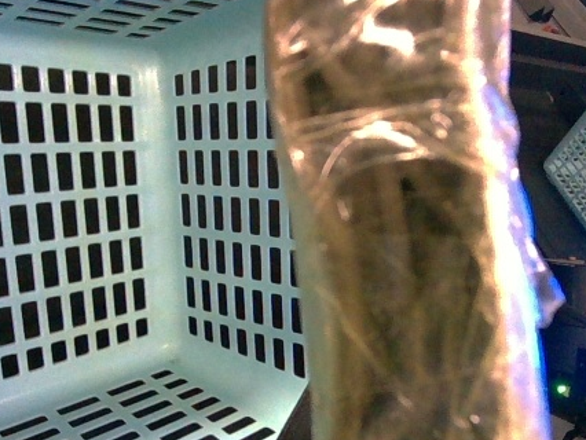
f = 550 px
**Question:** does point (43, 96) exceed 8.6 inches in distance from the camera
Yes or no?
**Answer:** Yes.

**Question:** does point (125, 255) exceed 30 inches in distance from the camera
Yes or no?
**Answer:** No.

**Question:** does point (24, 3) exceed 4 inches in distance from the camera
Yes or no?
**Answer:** Yes.

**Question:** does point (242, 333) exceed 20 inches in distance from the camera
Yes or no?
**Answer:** No.

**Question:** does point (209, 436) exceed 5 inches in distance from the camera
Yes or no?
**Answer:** Yes.

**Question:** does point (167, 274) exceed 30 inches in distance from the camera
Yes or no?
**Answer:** No.

